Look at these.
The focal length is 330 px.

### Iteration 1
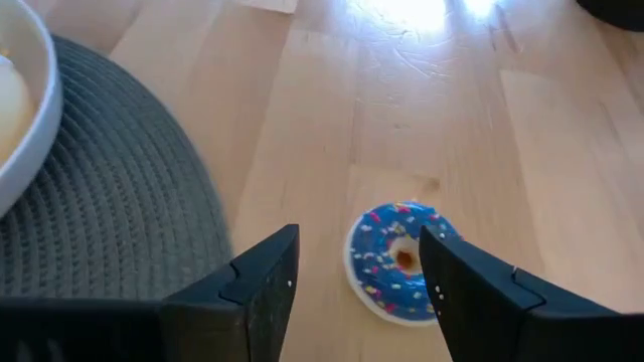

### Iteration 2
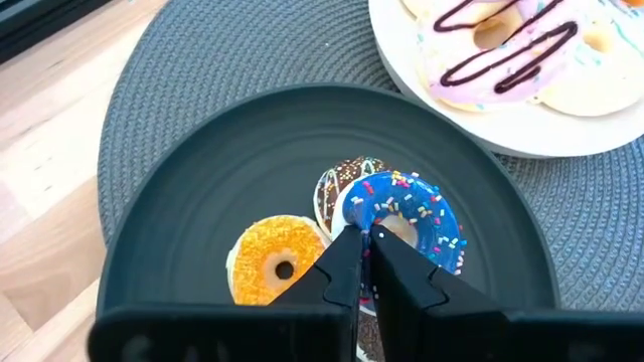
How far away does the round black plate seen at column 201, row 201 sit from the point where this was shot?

15 centimetres.

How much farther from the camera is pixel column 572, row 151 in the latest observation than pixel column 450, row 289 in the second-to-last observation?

10 centimetres.

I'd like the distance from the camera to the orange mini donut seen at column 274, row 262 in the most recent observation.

13 centimetres.

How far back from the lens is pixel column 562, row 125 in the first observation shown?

19 centimetres.

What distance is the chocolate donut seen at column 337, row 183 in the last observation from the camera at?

15 centimetres.

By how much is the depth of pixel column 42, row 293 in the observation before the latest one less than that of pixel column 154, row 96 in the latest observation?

7 centimetres.

